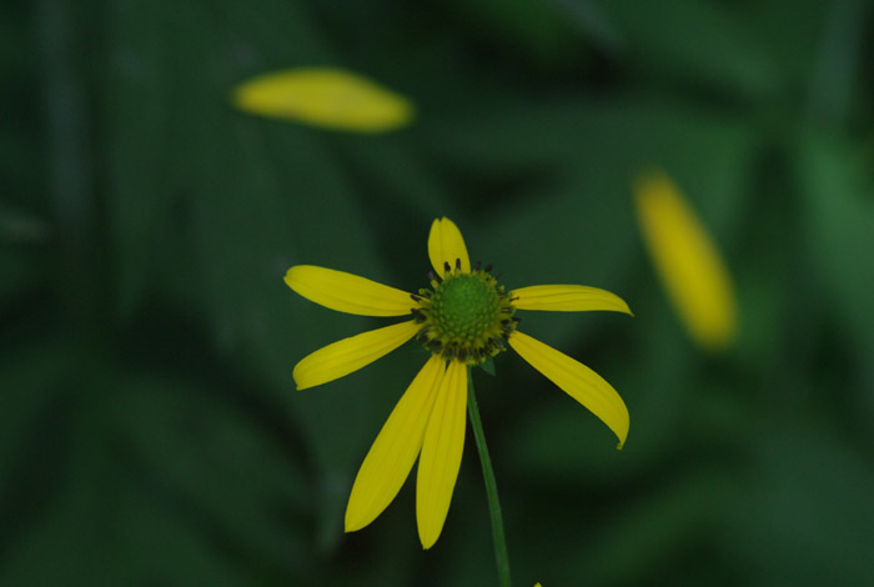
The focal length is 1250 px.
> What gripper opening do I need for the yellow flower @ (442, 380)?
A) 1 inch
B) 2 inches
B
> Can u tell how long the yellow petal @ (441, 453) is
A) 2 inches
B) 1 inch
B
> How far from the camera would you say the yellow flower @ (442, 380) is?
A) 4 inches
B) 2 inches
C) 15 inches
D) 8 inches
D
